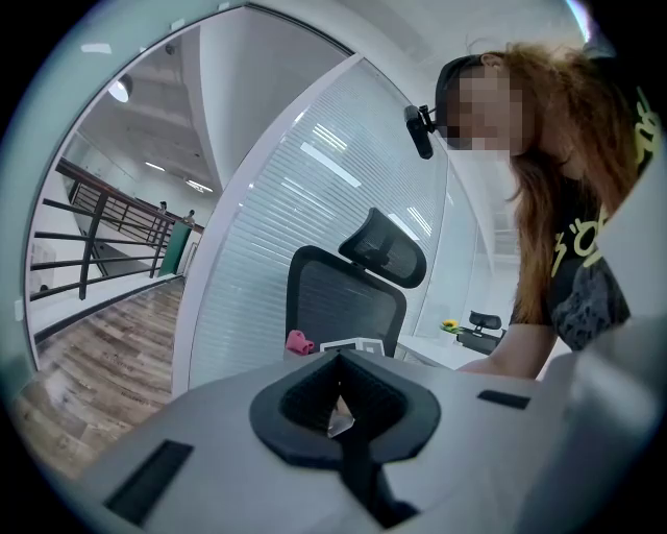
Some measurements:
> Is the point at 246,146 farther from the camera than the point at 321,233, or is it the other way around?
The point at 246,146
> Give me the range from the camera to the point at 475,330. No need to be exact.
Approximately 45 inches
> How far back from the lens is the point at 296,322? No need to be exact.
Approximately 15 inches
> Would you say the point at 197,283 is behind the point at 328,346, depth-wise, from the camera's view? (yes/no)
Yes
